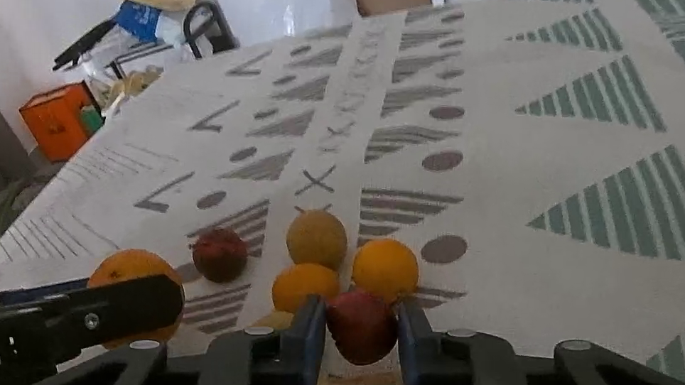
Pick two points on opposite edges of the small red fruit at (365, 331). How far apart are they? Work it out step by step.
True size ≈ 1.9 cm
Edges: (350, 290), (377, 362)
Size in pixels = sqrt((377 - 350)^2 + (362 - 290)^2) = 77 px
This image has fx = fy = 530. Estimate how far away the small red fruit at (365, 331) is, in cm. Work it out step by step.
Depth = focal length * true size / size in pixels = 530 * 1.9 / 77 = 13.1 cm
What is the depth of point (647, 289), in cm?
16.5
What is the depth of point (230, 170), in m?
0.305
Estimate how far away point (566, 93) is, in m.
0.267
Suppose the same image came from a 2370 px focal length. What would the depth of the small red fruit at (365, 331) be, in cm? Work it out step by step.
Depth = focal length * true size / size in pixels = 2370 * 1.9 / 77 = 58.5 cm
